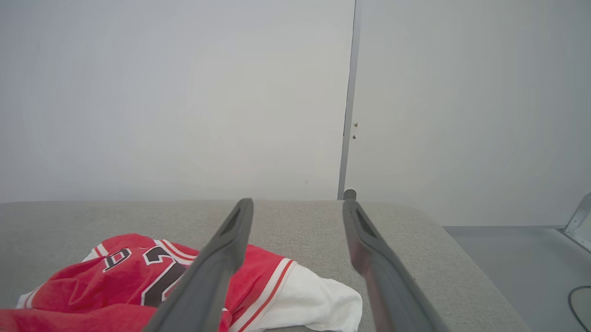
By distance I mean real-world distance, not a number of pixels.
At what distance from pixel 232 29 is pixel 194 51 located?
0.104 metres

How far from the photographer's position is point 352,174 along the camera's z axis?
741 mm

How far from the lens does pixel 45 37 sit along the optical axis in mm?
500

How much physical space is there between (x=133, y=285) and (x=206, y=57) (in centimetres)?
51.8

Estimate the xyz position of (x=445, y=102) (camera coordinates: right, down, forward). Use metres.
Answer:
(0.428, -0.230, 0.643)

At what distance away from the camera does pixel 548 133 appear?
68.1 centimetres

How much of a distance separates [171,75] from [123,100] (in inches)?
5.75

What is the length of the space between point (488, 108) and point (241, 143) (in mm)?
723

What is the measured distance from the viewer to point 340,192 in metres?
0.717

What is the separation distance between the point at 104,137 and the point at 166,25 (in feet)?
1.111

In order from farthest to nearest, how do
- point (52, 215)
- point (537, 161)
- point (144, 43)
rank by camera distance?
point (537, 161)
point (144, 43)
point (52, 215)

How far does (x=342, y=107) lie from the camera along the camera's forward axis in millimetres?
589

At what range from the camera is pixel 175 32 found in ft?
1.678

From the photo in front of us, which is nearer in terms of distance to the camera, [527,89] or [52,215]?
[52,215]

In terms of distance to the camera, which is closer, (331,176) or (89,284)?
(89,284)

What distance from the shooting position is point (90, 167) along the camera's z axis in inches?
25.05

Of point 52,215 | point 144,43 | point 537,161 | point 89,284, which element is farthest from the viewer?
point 537,161

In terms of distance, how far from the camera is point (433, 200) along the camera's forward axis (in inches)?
30.67

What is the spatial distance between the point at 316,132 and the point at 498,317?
19.72 inches

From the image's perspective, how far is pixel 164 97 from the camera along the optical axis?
568 mm

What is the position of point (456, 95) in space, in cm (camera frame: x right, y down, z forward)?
(45.7, -24.7, 63.5)

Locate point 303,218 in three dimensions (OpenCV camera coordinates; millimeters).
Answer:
(15, 67, 426)

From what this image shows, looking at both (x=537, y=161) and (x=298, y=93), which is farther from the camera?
(x=537, y=161)
